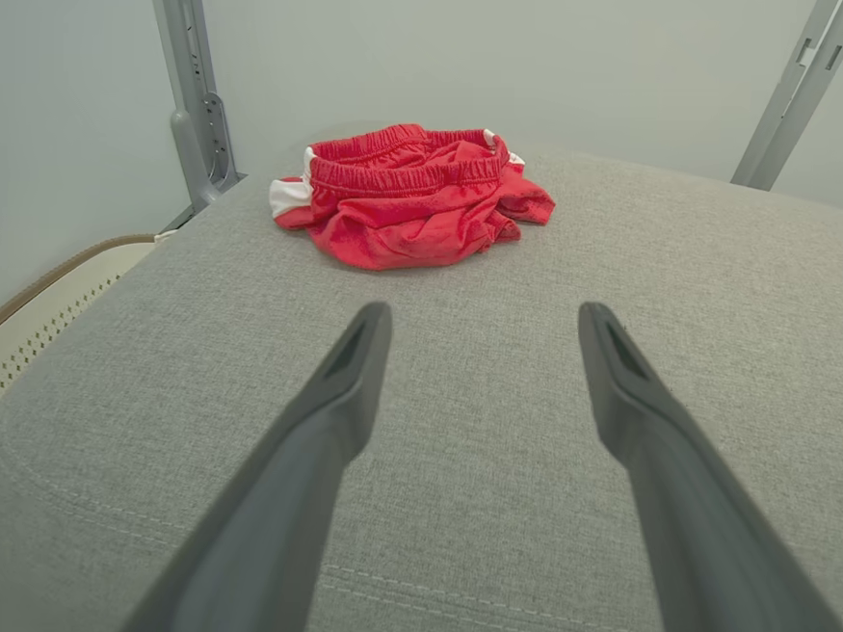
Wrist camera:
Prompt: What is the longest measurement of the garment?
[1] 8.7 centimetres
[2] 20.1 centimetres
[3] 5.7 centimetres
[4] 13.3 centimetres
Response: [2]

